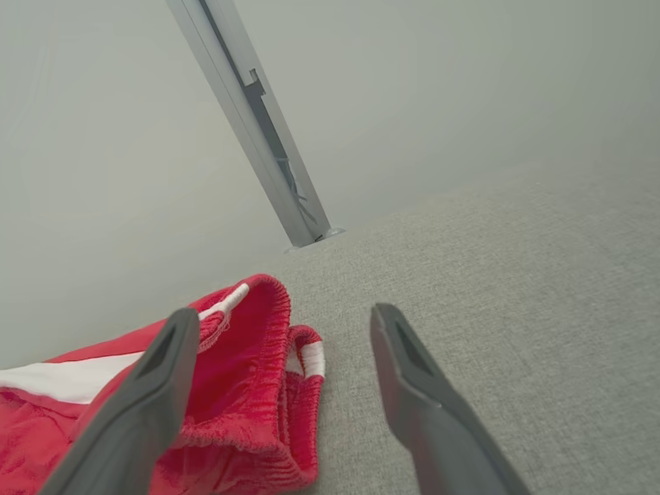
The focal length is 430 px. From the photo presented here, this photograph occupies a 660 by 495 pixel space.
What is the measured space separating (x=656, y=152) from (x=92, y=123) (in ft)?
2.082

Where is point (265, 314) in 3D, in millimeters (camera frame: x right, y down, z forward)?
(-33, 35, 212)

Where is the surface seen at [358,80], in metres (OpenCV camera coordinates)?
(0.036, -0.219, 0.589)

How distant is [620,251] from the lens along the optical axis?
0.229m

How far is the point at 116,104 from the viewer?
0.581 meters

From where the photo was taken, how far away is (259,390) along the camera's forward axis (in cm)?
18.2

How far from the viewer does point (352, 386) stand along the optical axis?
20.7 cm

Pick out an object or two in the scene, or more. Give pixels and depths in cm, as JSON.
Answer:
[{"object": "garment", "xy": [245, 402], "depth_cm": 17.9}]

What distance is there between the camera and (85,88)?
0.569 meters

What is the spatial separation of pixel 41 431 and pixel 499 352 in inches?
10.50

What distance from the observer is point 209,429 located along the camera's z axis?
15.6 cm

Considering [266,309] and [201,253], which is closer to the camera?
[266,309]

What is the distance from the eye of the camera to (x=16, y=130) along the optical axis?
58.4cm

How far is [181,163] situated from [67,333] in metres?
0.422

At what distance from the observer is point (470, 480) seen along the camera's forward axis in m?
0.062

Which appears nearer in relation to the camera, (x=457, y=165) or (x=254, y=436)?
(x=254, y=436)

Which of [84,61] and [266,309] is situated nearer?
[266,309]

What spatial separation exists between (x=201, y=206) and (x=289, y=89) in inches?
8.62
